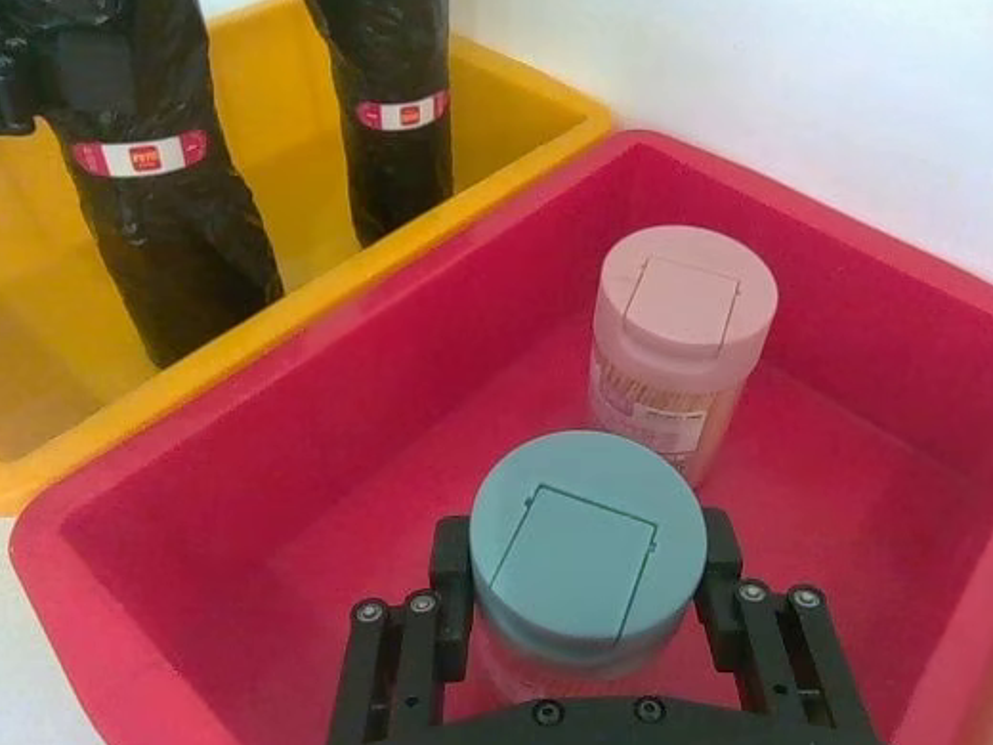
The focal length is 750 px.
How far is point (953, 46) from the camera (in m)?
0.211
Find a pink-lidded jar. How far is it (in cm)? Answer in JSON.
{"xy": [684, 327], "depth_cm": 19.8}
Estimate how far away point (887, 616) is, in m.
0.230
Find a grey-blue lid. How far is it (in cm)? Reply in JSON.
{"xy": [581, 545], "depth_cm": 15.1}
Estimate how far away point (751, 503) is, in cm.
25.5
